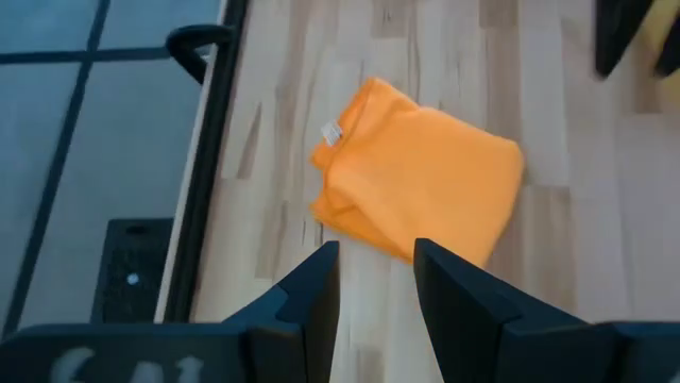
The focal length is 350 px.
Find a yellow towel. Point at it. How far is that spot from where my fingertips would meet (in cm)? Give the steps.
Where the fingertips would meet: at (375, 255), depth ≈ 11.0 cm
Yellow towel: at (423, 173), depth ≈ 36.4 cm
Ahead = object depth - fingertip depth = 36.4 - 11.0 = 25.4 cm
Right of the fingertips ≈ 7.5 cm
Down from the fingertips ≈ -4.2 cm
Straight-line distance = sqrt(ahead^2 + right^2 + down^2) = sqrt(25.4^2 + 7.5^2 + (-4.2)^2) = 26.8 cm
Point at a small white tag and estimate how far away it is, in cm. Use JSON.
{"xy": [332, 131], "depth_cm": 39.4}
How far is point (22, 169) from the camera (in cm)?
164.3
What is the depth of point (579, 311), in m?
0.318
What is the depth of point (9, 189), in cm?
163.0
